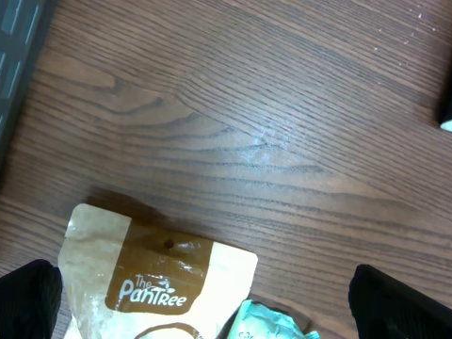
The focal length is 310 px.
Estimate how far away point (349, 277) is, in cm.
27.2
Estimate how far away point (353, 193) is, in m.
0.264
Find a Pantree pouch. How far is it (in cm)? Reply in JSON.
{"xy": [157, 281], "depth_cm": 22.8}
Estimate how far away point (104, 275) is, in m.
0.222
